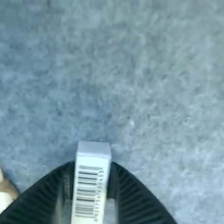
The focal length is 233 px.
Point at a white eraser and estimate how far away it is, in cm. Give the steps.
Pixel: (92, 186)
Edge pixels: (73, 194), (106, 197)
Size in pixels = sqrt((106 - 73)^2 + (197 - 194)^2) = 33 px
Real size: about 1.6 cm
Distance from the camera = focal length * real size / size in pixels = 233 * 1.6 / 33 = 11.3 cm
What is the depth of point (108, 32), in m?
0.103
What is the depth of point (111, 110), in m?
0.113
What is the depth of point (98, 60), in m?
0.106
